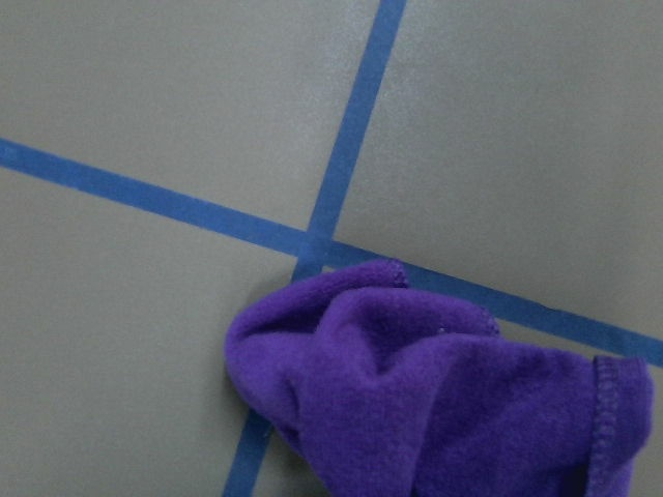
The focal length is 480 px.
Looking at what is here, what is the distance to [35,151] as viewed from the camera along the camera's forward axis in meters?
0.178

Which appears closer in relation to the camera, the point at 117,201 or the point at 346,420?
the point at 346,420

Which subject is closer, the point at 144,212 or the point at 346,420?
the point at 346,420

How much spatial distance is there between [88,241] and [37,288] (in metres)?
0.024

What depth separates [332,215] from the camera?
0.600 feet

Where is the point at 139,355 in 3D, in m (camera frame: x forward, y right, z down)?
(0.174, -0.070, 0.040)

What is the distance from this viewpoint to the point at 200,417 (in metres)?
0.173

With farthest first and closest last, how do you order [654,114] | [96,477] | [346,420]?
1. [654,114]
2. [96,477]
3. [346,420]

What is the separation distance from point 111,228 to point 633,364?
18.2cm

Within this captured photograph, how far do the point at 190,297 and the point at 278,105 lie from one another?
8.1 cm

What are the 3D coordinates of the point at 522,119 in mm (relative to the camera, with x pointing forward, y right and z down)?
(191, 76, -51)

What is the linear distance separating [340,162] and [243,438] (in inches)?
4.29

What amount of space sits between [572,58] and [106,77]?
0.607 feet

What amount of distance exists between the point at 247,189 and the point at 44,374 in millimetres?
99

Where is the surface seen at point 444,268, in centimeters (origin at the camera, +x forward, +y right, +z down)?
(18.3, 4.3, 0.8)

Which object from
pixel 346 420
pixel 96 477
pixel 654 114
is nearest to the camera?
pixel 346 420

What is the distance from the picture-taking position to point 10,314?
6.78 inches

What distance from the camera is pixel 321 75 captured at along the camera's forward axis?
18.7 cm

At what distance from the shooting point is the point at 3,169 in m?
0.177

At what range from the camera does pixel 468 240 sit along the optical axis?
18.5cm

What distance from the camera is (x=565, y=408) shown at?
5.60 inches

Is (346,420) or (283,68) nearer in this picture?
(346,420)

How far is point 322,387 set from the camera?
14.2cm
